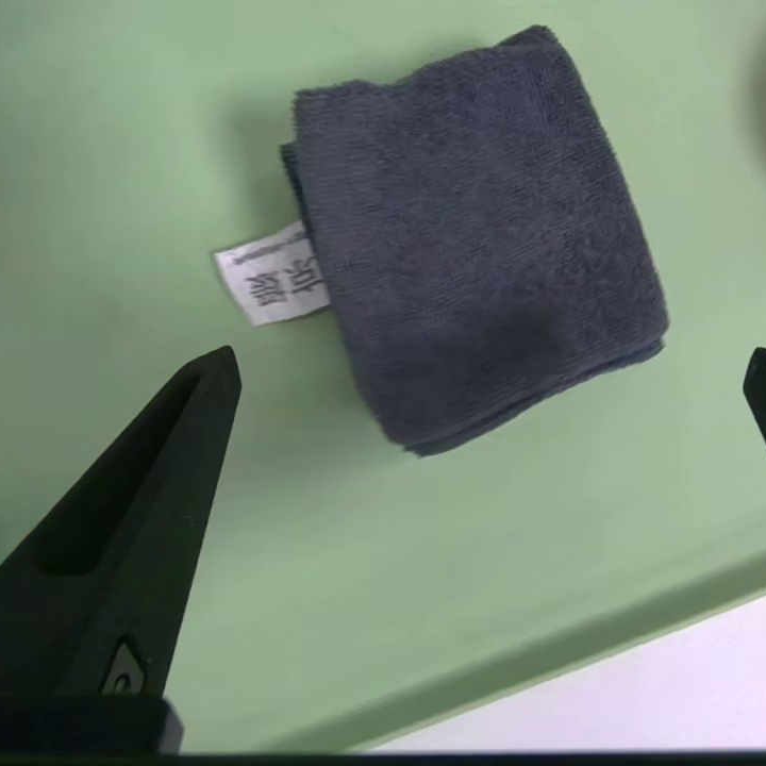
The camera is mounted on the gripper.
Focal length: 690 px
width of the grey-lilac textured cloth at (468, 214) in scene:
81mm.
